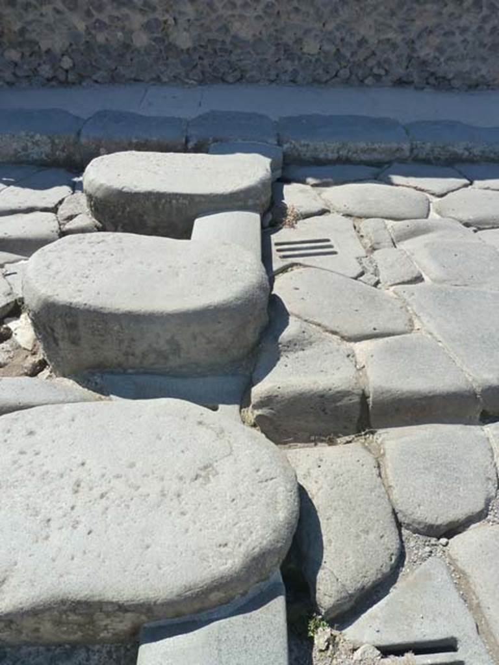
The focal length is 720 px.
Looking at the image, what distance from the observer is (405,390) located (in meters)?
2.19

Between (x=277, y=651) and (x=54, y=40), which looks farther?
(x=54, y=40)

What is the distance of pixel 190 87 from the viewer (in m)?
4.43

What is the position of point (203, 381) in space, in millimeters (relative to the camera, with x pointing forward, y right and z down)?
(2275, -144, 154)

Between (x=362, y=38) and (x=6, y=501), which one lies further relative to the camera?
(x=362, y=38)

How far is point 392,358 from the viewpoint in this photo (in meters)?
2.32

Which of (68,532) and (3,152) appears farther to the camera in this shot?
(3,152)

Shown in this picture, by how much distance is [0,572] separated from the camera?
1.55 m

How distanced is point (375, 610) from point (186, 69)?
3.60 m

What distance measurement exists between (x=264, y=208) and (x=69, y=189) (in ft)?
3.55

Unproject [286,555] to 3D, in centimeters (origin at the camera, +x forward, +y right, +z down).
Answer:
(178, 9, 55)

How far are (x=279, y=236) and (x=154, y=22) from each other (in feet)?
6.42

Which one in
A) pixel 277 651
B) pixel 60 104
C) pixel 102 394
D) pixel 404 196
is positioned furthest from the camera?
pixel 60 104

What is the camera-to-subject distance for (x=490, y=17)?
4.31 m

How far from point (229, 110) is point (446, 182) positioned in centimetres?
131

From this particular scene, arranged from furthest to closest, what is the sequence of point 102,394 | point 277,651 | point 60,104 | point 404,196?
1. point 60,104
2. point 404,196
3. point 102,394
4. point 277,651

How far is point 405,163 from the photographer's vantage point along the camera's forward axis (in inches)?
152

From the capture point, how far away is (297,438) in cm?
218

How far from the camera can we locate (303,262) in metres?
2.89

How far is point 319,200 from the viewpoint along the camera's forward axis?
136 inches

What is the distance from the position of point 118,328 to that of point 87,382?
8.7 inches

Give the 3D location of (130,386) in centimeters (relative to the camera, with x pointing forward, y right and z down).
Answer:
(225, -37, 17)

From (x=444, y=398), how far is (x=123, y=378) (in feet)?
3.26
